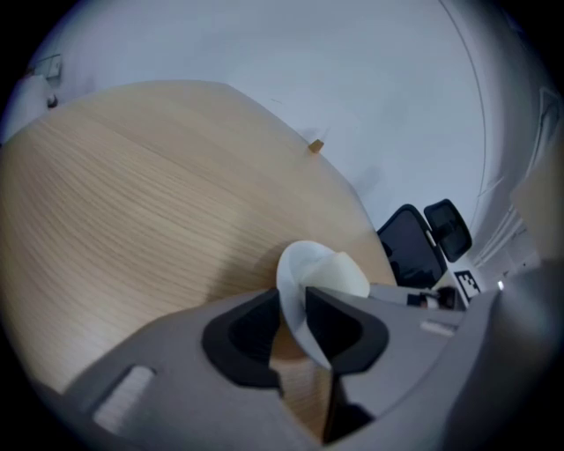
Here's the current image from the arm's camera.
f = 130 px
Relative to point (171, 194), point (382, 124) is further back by 42 centimeters.
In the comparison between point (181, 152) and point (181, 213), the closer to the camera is point (181, 213).
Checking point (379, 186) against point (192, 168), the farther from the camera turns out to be point (379, 186).
